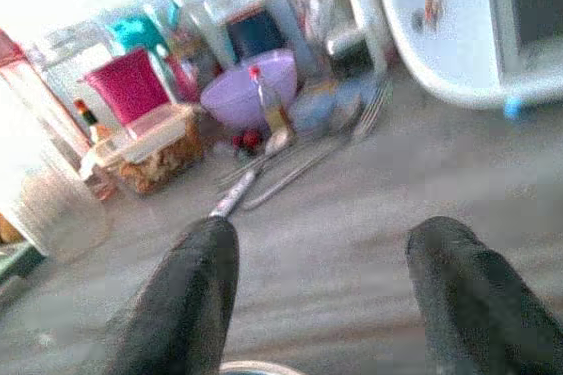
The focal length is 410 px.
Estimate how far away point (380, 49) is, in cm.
46.2
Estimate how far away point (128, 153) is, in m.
0.445
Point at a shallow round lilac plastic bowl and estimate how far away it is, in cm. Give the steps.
Location: (231, 100)
Opposite edges: (218, 120), (293, 58)
Size in pixels = sqrt((293 - 218)**2 + (120 - 58)**2) = 97 px
Physical size ~ 11.6 cm
Distance = focal length * physical size / size in pixels = 410 * 11.6 / 97 = 49.0 cm
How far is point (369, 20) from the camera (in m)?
0.453
